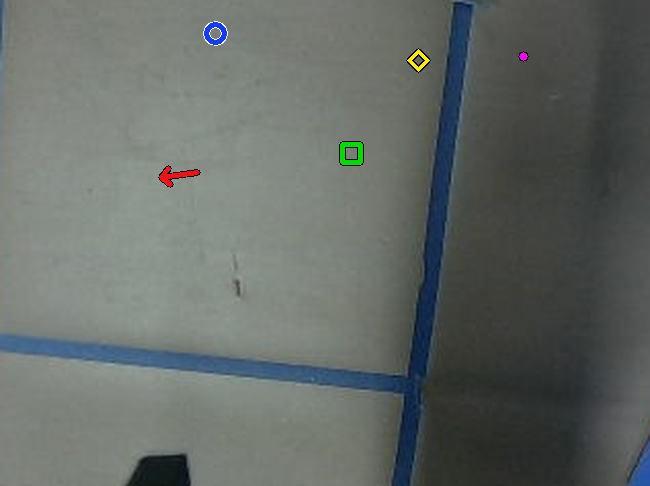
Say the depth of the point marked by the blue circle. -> 491 millimeters
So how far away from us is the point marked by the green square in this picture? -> 499 millimeters
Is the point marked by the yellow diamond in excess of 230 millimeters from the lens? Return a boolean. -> True
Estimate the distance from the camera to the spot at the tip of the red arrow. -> 509 millimeters
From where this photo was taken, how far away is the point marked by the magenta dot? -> 482 millimeters
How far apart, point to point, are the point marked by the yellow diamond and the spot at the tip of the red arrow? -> 150 millimeters
